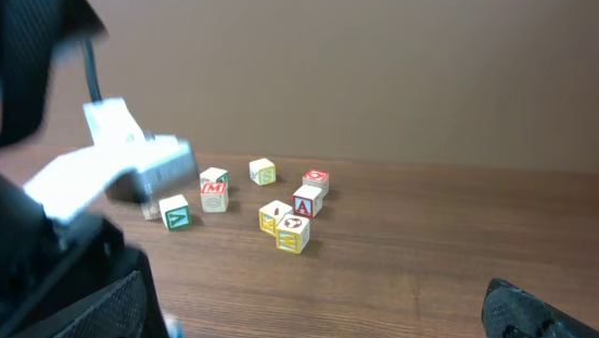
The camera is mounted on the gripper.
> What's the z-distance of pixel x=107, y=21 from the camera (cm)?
59.9
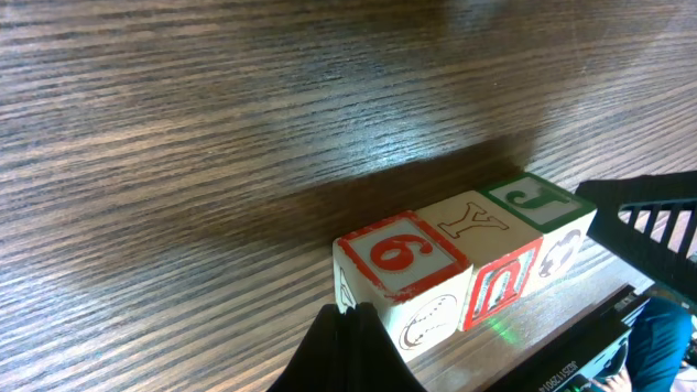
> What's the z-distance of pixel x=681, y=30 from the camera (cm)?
15.0
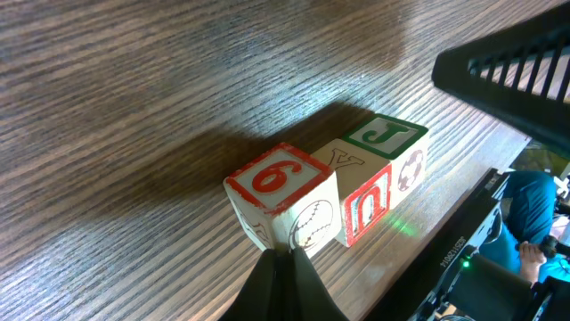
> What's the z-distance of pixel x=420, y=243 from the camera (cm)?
29.4
